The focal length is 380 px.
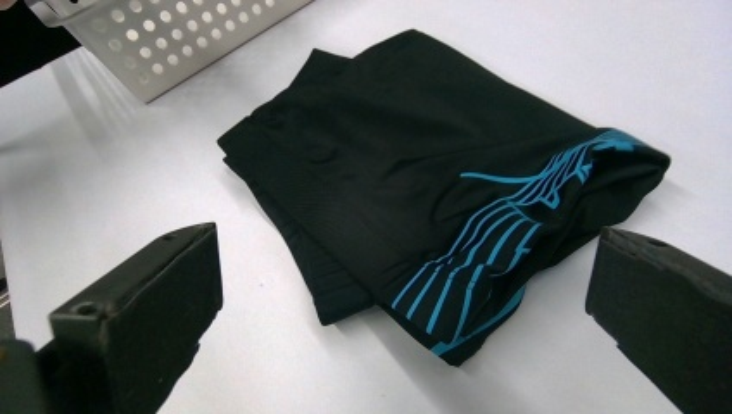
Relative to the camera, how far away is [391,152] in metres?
0.223

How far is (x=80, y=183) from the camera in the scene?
0.956 feet

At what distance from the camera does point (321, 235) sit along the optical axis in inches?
7.57

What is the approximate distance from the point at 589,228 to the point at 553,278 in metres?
0.029

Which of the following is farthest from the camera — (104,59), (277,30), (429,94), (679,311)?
(277,30)

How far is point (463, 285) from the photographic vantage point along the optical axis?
0.146 meters

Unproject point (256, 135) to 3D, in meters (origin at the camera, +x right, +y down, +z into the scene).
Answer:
(-0.066, -0.045, 0.229)

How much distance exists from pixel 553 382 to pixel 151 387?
152mm

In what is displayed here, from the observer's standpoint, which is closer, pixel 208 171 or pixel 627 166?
pixel 627 166

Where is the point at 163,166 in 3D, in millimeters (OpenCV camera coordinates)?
(-153, -32, 282)

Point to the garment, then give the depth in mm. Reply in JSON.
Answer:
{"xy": [484, 250], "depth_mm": 153}

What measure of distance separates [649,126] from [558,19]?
120 mm

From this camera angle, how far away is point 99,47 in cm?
28.2

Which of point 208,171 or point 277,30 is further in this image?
point 277,30

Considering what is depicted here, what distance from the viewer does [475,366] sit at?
16.4 cm

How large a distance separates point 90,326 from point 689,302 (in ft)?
0.320

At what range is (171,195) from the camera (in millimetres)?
263

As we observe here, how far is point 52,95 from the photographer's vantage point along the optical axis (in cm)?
37.6
